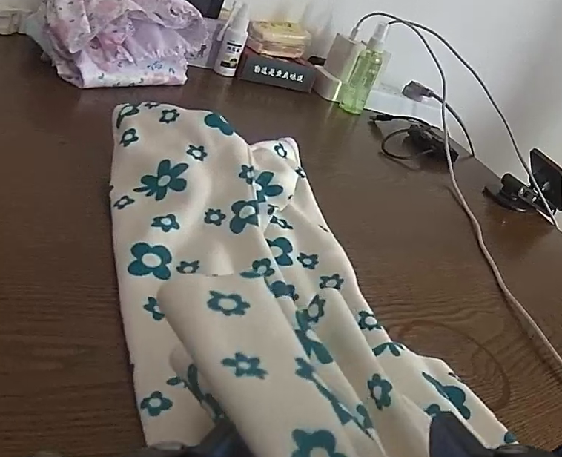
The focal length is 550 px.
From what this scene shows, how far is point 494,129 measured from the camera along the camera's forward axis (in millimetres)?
1012

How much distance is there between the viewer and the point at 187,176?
0.34 m

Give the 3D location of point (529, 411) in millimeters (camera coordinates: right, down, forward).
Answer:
(150, 109, 297)

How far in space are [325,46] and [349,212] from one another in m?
0.45

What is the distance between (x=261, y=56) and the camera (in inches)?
27.30

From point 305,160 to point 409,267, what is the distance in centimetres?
16.7

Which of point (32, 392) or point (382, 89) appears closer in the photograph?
point (32, 392)

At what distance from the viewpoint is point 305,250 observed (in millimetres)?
327

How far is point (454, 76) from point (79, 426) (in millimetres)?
885

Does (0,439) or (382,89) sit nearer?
(0,439)

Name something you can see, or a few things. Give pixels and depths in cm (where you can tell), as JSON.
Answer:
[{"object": "small white spray bottle", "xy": [230, 47], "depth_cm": 67.5}, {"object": "green bottle", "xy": [363, 72], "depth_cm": 71.3}, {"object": "dark sign", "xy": [280, 72], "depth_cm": 70.9}, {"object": "pale cable", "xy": [499, 268]}]

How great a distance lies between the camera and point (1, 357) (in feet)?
0.71

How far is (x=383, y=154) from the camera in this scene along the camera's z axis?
620 millimetres

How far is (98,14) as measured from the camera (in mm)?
496

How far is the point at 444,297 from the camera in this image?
38.4cm

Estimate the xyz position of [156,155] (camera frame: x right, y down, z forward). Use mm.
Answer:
(-81, -48, 351)

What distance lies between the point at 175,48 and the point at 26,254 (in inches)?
14.04

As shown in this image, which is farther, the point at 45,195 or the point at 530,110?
the point at 530,110
